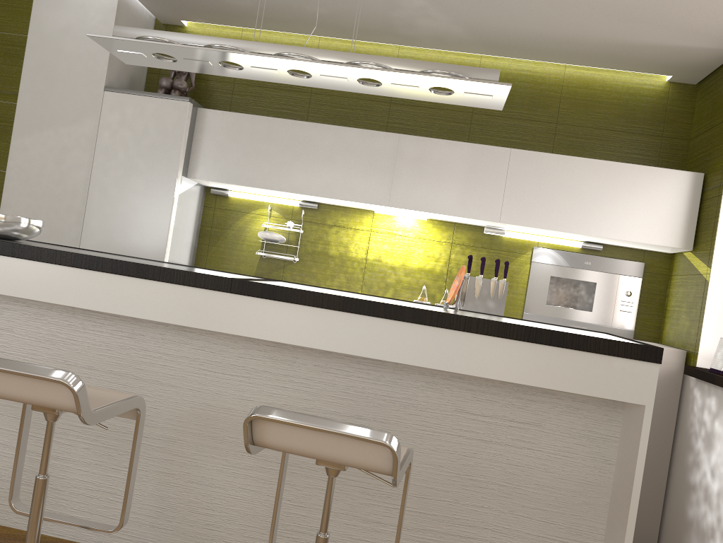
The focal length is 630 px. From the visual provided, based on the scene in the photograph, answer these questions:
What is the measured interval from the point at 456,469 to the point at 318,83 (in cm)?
165

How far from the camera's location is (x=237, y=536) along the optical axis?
2.40 meters

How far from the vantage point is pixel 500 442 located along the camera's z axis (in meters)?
2.30

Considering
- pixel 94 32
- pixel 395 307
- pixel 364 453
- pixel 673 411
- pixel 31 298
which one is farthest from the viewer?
pixel 94 32

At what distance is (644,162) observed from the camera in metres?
3.81

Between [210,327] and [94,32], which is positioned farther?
[94,32]

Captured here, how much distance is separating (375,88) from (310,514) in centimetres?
171

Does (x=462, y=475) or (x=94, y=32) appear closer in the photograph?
(x=462, y=475)

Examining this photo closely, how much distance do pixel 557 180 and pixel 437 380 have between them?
1730mm

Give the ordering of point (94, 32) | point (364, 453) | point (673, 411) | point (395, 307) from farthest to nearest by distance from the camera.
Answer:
1. point (94, 32)
2. point (673, 411)
3. point (395, 307)
4. point (364, 453)

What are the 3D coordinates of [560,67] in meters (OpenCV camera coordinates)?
(1.24, -1.26, 3.88)

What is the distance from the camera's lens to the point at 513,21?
3320 mm

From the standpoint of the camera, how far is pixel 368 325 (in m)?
2.16

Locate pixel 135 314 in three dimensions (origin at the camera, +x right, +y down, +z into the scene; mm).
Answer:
(-812, 154, 2253)

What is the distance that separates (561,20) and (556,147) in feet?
2.80

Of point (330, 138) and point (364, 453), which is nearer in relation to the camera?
point (364, 453)

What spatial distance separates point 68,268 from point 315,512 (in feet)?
4.23

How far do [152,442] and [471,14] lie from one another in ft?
8.56

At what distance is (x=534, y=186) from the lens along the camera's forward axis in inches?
140

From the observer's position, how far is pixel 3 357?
253 cm

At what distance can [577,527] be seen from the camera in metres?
2.26

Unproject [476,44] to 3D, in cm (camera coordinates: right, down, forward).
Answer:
(68, -134, 370)

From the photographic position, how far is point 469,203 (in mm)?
3597
